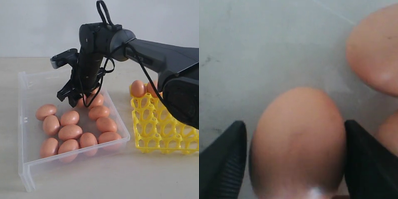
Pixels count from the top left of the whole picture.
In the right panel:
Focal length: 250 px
1. How far are the tips of the gripper jaws from the brown egg near x=297, y=148?
A. 13 mm
B. 25 mm
C. 48 mm
D. 7 mm
B
